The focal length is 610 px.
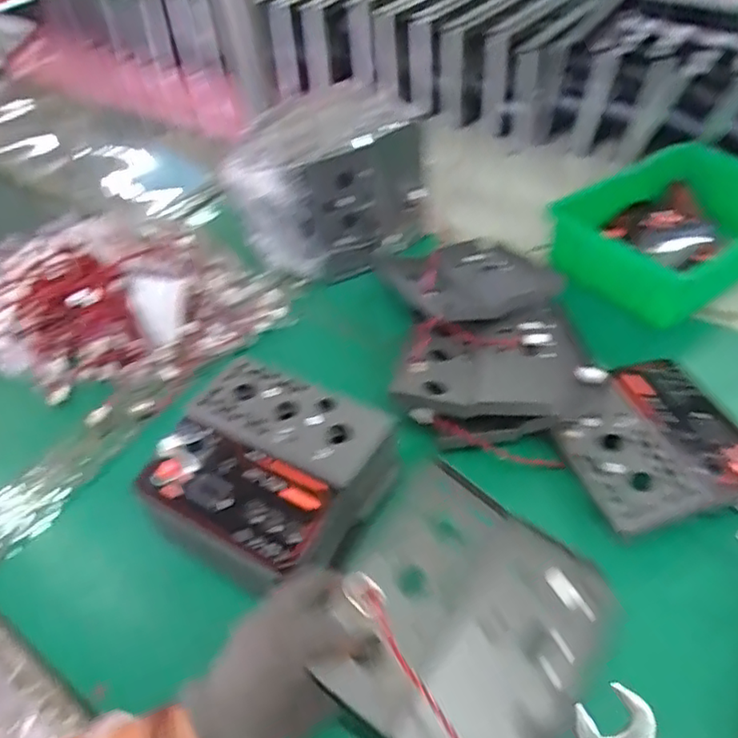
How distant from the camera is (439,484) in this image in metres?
0.417

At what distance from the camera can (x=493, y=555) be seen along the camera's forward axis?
1.309 ft

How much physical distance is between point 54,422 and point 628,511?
54.3 cm

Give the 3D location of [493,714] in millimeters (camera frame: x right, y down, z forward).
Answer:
(75, 207, 367)

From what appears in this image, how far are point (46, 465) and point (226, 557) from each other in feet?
0.864

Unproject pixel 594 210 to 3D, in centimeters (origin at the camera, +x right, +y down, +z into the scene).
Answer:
(26.5, -18.6, 71.8)

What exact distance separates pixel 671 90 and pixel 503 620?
2.268 feet

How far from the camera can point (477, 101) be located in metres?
0.961

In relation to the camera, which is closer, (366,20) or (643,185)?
(643,185)

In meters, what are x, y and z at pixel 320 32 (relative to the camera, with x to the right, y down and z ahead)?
(-0.088, -0.612, 1.111)

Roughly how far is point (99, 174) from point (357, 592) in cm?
123.9

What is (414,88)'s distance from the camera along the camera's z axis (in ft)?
3.263

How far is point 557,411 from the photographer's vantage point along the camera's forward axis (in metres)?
0.519

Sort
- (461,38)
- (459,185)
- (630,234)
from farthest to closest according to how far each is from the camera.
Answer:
(461,38)
(459,185)
(630,234)

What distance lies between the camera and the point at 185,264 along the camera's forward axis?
704mm

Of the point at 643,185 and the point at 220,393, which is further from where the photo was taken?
the point at 643,185

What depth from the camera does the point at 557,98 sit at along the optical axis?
87.6cm

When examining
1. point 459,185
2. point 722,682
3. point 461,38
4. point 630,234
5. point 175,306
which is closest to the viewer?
point 722,682

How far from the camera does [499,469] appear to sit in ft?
1.723

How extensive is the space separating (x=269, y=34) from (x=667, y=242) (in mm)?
765

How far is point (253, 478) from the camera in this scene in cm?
45.6

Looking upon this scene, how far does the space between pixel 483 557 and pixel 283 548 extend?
13.6cm

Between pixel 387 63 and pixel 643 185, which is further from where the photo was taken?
pixel 387 63
